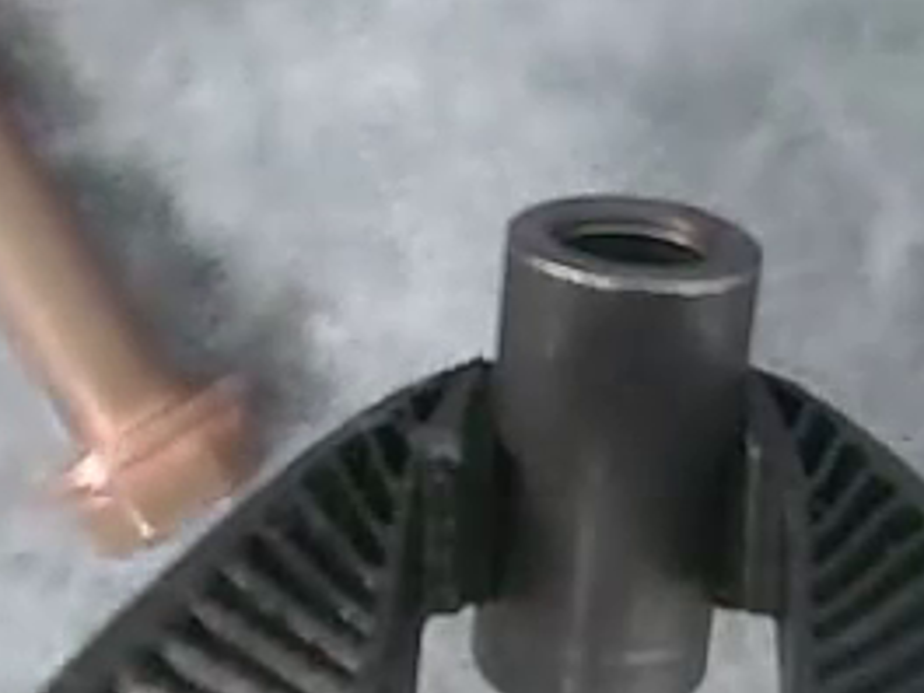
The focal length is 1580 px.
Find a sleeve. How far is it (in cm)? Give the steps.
Pixel: (624, 337)
Edges: (504, 453), (745, 469)
Size in pixels = √((745 − 504)² + (469 − 453)²) = 242 px
True size ≈ 1.9 cm
Depth = focal length × true size / size in pixels = 1580 × 1.9 / 242 = 12.4 cm
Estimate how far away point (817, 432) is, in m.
0.123
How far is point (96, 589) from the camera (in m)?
0.151
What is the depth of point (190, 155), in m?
0.147
